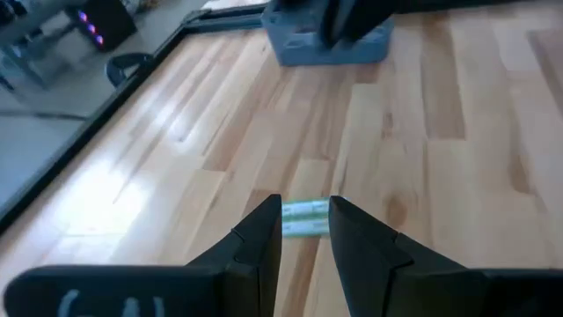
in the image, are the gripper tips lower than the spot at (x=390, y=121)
Yes.
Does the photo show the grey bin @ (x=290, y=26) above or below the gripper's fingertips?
The grey bin @ (x=290, y=26) appears above the gripper's fingertips in the photo.
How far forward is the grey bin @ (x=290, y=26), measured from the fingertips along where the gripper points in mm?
Roughly 397 mm ahead of the tips.
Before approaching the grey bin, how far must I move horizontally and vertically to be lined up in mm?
Shift it 0 mm to the left and 102 mm up.
